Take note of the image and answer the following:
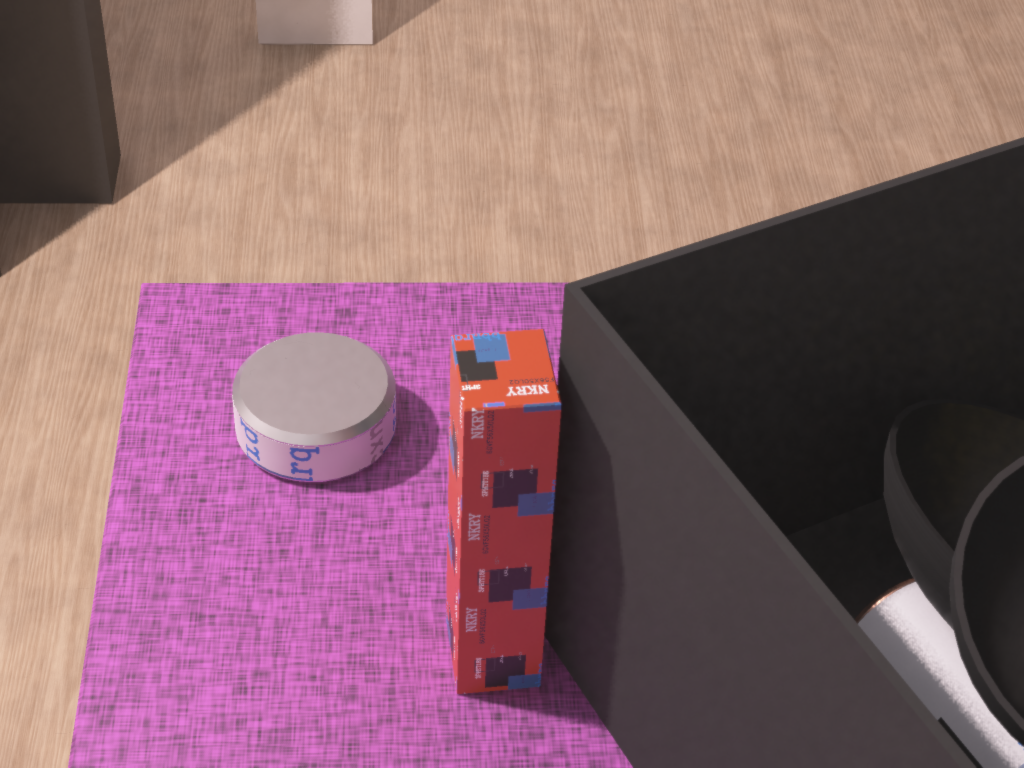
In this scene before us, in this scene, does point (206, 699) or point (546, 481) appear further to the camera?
point (206, 699)

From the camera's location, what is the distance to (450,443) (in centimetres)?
81.9

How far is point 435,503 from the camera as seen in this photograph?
0.966m

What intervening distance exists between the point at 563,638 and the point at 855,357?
0.625 feet

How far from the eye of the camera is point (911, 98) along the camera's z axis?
251.2 cm

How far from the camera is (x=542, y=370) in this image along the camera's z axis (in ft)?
2.518

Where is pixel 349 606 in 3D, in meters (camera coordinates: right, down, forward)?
(-0.079, 0.108, 0.915)

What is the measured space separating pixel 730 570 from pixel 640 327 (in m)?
0.133

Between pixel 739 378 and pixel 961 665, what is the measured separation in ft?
0.521

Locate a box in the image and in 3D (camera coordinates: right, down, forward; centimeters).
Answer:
[500,506], at (-0.5, 5.2, 79.2)

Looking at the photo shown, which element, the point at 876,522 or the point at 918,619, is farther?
the point at 876,522

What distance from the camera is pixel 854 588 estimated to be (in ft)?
3.053

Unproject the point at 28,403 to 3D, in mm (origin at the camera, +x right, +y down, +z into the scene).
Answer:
(-525, 21, 2036)

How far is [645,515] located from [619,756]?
156mm

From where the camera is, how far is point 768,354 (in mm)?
847

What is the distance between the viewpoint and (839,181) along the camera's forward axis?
2374mm

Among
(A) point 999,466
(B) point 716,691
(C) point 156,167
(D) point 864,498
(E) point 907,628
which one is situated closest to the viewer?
(B) point 716,691

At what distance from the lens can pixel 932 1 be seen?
2.689 meters
